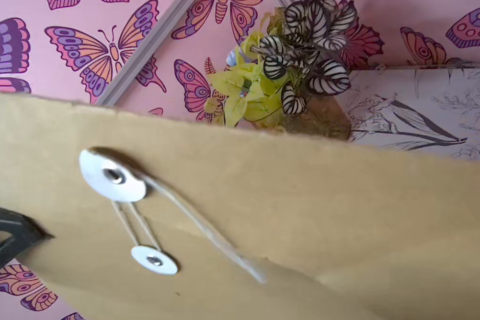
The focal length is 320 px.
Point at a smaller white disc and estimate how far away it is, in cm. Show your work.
Location: (151, 259)
Edge pixels: (131, 250), (178, 270)
Span in the image = √((178 - 131)² + (270 - 250)²) = 51 px
Actual span ≈ 2.4 cm
Distance from the camera = focal length · actual span / span in the image = 320 · 2.4 / 51 = 15.1 cm
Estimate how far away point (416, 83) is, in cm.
60.6
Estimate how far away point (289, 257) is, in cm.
10.4
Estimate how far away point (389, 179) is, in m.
0.069
